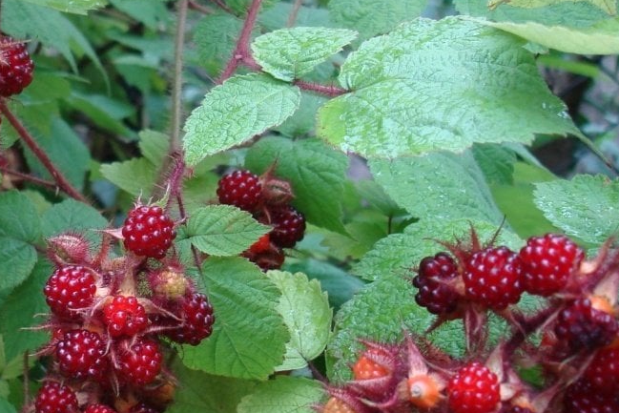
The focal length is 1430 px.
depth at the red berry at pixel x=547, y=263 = 27.6 centimeters
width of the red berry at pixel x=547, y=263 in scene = 1.3 centimeters
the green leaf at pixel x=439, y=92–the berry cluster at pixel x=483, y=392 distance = 7.0 centimeters
